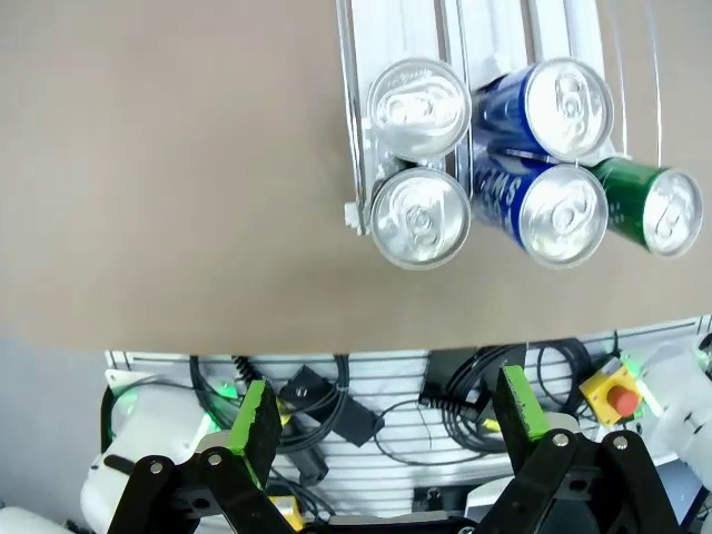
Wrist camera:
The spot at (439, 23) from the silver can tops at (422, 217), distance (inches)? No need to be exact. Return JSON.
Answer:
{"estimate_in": 7}
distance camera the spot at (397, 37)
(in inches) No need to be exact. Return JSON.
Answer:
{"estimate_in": 11}
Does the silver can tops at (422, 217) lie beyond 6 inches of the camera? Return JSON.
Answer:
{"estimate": true}
